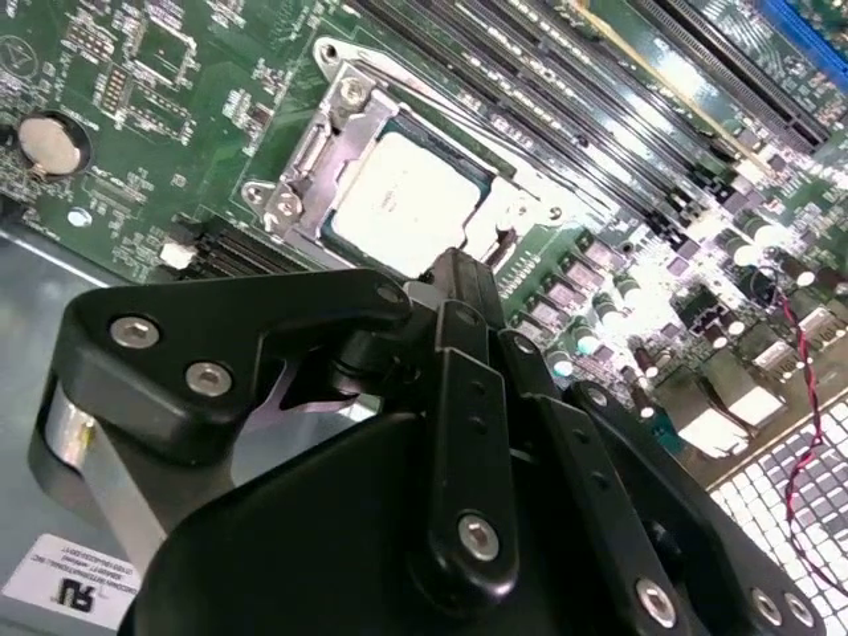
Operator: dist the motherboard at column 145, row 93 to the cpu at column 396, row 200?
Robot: Roughly 0.093 m in a straight line.
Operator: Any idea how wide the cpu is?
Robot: Somewhere near 0.042 m.
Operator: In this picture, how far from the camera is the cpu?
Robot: I'd estimate 0.184 m.
